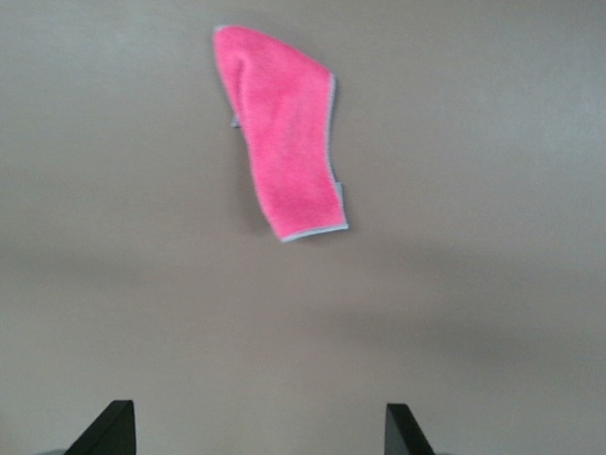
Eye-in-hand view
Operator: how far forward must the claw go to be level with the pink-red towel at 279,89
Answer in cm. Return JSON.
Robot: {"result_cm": 30}
